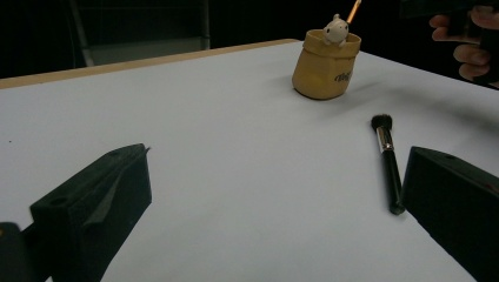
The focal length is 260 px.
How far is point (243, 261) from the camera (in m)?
0.158
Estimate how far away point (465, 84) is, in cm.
45.1
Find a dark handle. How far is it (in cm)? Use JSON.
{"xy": [392, 176], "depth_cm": 21.8}
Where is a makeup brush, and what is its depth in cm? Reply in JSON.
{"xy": [381, 122], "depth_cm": 28.9}
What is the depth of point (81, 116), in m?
0.279
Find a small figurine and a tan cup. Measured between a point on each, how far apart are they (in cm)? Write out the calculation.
Small figurine: at (334, 32), depth ≈ 29.7 cm
Tan cup: at (325, 65), depth ≈ 32.7 cm
Offset in the image plane ≈ 3.0 cm
Depth offset = 32.7 − 29.7 = 3.0 cm
Total distance = √(offset in the image plane² + depth offset²) = √(3.0² + 3.0²) = 4.2 cm
